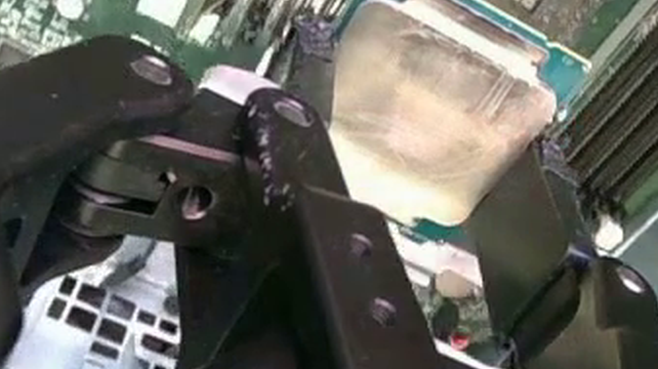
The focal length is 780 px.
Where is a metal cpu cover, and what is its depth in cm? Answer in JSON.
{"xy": [440, 94], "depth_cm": 14.2}
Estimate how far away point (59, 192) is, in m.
0.097
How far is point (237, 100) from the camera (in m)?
0.119
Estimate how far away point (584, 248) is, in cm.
12.5
